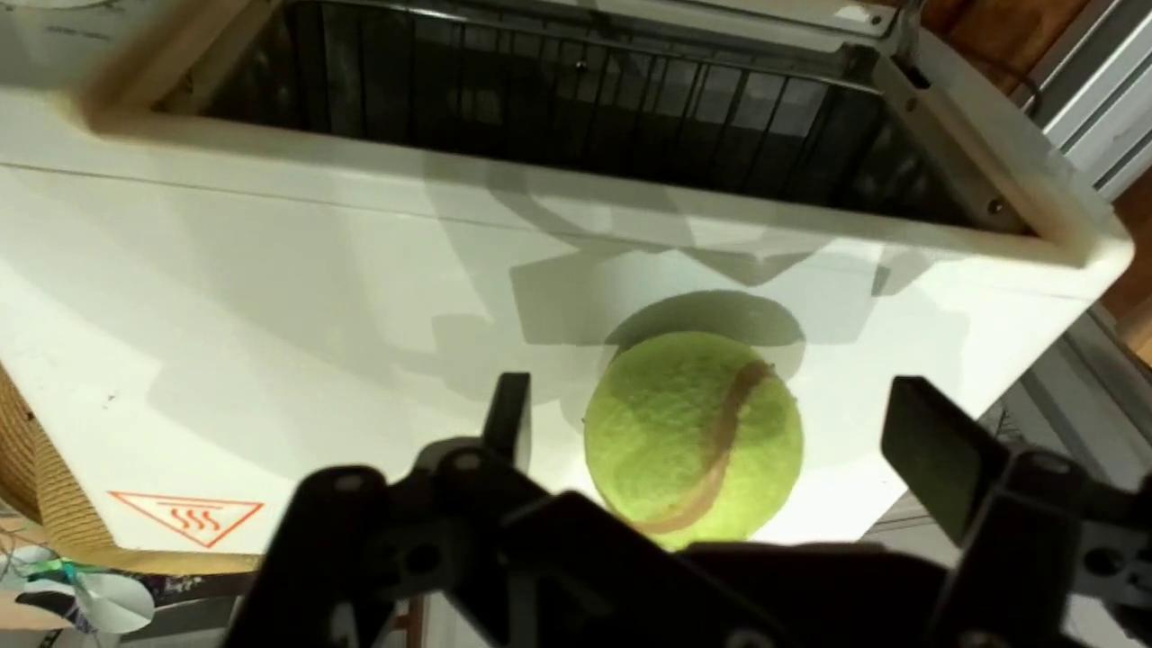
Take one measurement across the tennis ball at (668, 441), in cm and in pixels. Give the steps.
True size ≈ 5.9 cm
Edge pixels: (586, 453), (800, 423)
Apparent size = √((800 − 586)² + (453 − 423)²) = 216 px
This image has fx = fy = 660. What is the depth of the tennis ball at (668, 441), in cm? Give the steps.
Depth = focal length × true size / apparent size = 660 × 5.9 / 216 = 18.0 cm
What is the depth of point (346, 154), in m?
0.167
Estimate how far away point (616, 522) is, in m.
0.092
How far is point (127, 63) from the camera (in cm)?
16.6
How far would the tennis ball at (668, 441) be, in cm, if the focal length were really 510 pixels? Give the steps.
Depth = focal length × true size / apparent size = 510 × 5.9 / 216 = 13.9 cm
